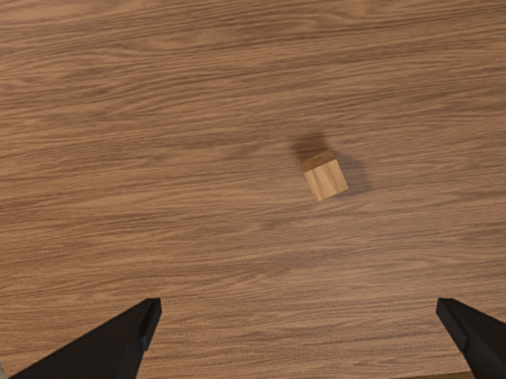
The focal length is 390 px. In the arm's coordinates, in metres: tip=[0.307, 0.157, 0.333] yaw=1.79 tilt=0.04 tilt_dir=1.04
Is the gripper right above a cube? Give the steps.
Cube: pixel (323, 175)
Where the gripper would land: (270, 135)
Gap right in the picture ≈ 0.046 m
Gap up in the picture ≈ -0.029 m
Picture right, in the arm's axes = (cos(yaw), sin(yaw)) = (cos(1.79), sin(1.79)) = (-0.217, 0.976)
Picture up, in the arm's axes = (-sin(yaw), cos(yaw)) = (-0.976, -0.217)
Move = gap right · picture right + gap up · picture up = 0.046 · (-0.217, 0.976) + (-0.029) · (-0.976, -0.217) = (0.018, 0.051) m
New position = tip + move = (0.307, 0.157) + (0.018, 0.051) = (0.325, 0.208) m
Distance to move = √(0.018² + 0.051²) = 0.054 m
Lined up (within 0.02 m)? 0.054 ≥ 0.02, so no
